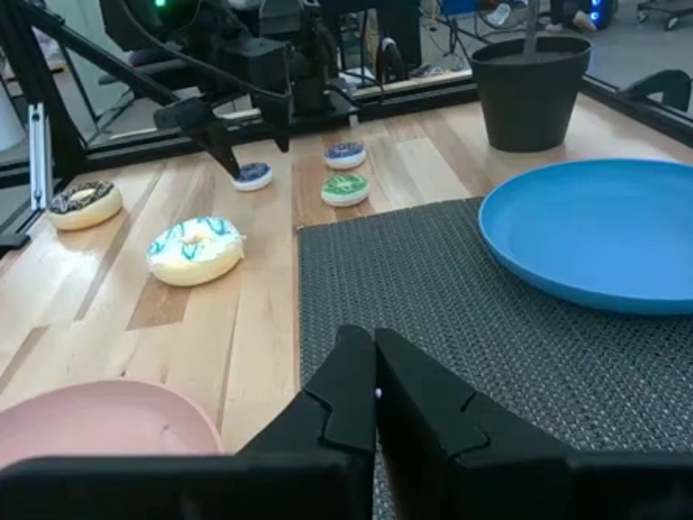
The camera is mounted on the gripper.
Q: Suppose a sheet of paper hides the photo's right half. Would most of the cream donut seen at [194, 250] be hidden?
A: No.
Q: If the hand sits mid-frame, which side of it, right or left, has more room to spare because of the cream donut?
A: Right.
